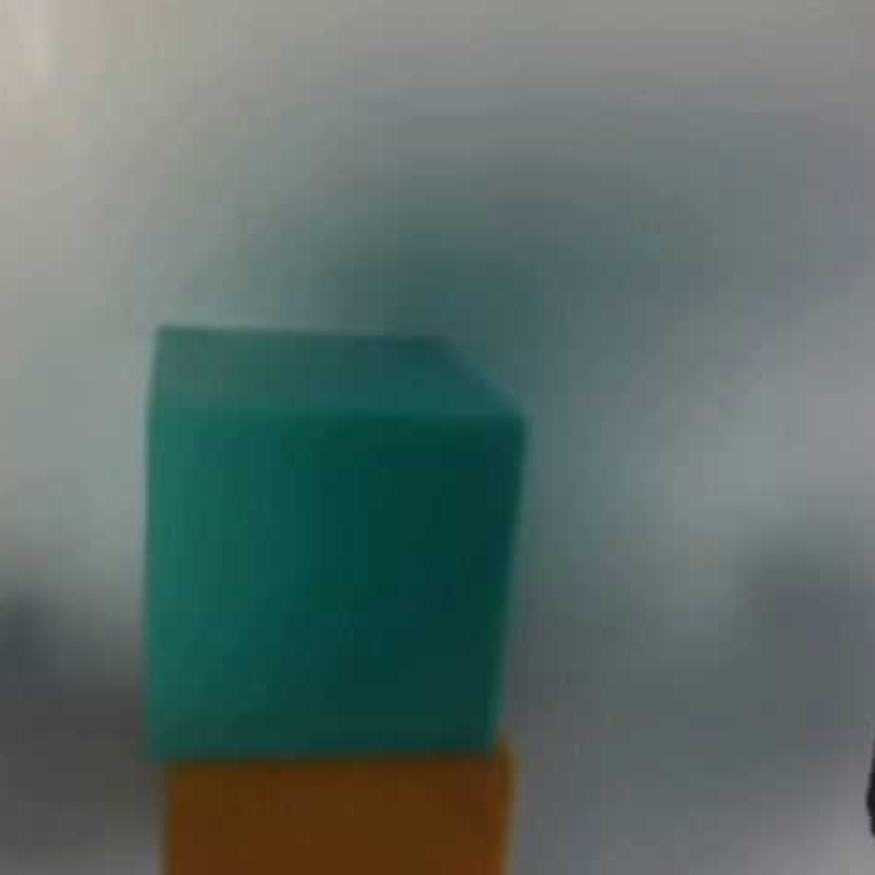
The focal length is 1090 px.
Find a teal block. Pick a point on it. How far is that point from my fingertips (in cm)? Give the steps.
Where the fingertips would meet: at (407, 726), depth ≈ 12.0 cm
Teal block: at (338, 474), depth ≈ 11.1 cm
Ahead = object depth − fingertip depth = 11.1 − 12.0 = -0.9 cm
Right of the fingertips ≈ -0.7 cm
Down from the fingertips ≈ -2.8 cm
Straight-line distance = √(ahead² + right² + down²) = √((-0.9)² + (-0.7)² + (-2.8)²) = 3.0 cm
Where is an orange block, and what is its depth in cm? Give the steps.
Pixel: (423, 815)
Opposite edges: (166, 812), (509, 812)
Apparent size = 509 − 166 = 343 px
Actual size ≈ 3.9 cm
Distance from the camera = focal length × actual size ÷ apparent size = 1090 × 3.9 ÷ 343 = 12.4 cm
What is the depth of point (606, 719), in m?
0.18
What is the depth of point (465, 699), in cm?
12.1
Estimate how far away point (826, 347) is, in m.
0.17
